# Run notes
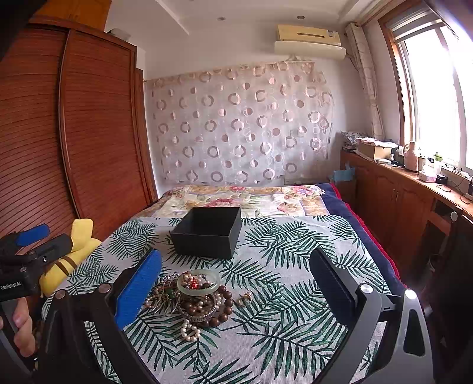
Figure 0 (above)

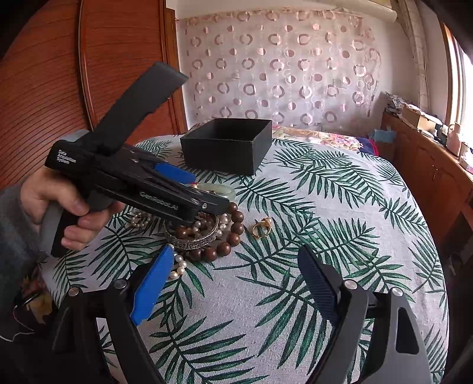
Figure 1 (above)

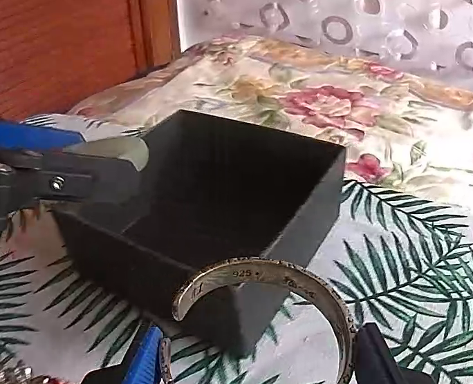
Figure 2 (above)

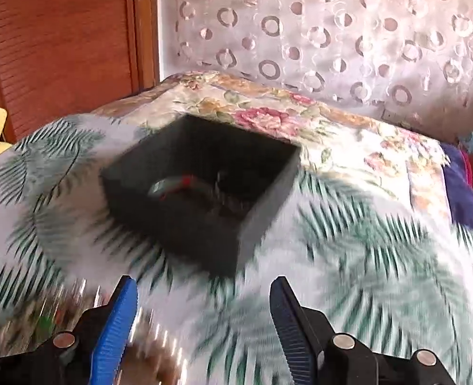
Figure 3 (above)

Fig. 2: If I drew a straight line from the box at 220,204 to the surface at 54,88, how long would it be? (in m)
0.98 m
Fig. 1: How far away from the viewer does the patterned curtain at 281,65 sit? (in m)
1.53 m
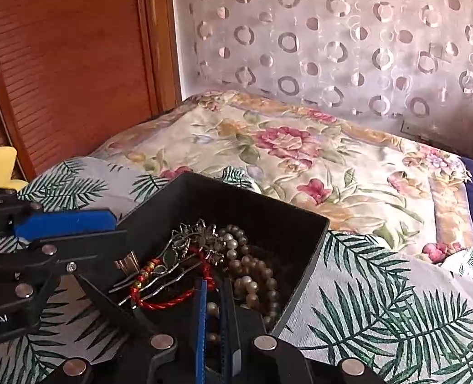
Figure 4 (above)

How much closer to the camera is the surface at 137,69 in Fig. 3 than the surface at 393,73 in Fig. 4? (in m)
0.22 m
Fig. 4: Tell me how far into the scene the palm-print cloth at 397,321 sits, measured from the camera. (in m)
0.17 m
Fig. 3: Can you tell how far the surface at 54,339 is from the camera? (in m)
0.07 m
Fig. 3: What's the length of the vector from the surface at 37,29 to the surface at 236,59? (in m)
1.51 m
